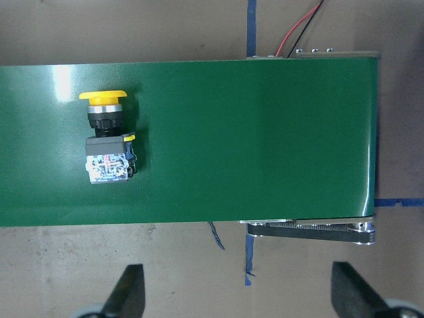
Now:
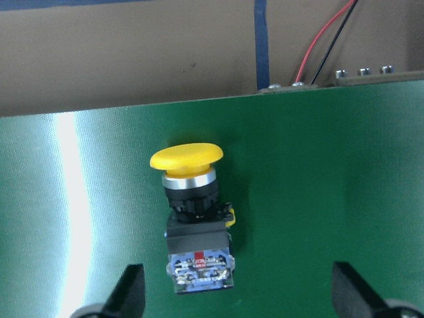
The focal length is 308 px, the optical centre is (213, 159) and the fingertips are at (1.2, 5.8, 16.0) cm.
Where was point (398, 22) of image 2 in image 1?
[348, 25]
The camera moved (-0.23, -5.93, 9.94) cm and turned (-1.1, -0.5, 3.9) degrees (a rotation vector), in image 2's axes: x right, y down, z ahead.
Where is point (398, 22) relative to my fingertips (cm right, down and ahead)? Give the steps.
Match in image 1: (348, 25)
Lens distortion: small
With the camera's turn undone = (348, 25) rotated by (1.1, 0.5, -3.9) degrees = (343, 8)
Parallax in x = 343 − 398 = -55 px
Pixels from centre = 343 − 213 = 130 px
Depth = (focal length × move right − pixels from centre × move ahead) ÷ parallax = (308 × (-0.23) − 130 × 9.94) ÷ (-55) = (-70.84 − 1292.2) ÷ (-55) = -1363.04 ÷ (-55) = 24.8 cm
Right of the camera = (x − centre x) × depth ÷ focal length = (398 − 213) × 24.8 ÷ 308 = 14.9 cm
Down from the camera = (y − centre y) × depth ÷ focal length = (22 − 159) × 24.8 ÷ 308 = -11.0 cm
Offset = (right, down, depth) − fingertips = (14.9, -11.0, 24.8) − (1.2, 5.8, 16.0) = (13.7, -16.8, 8.8) cm
Between the fingers? no
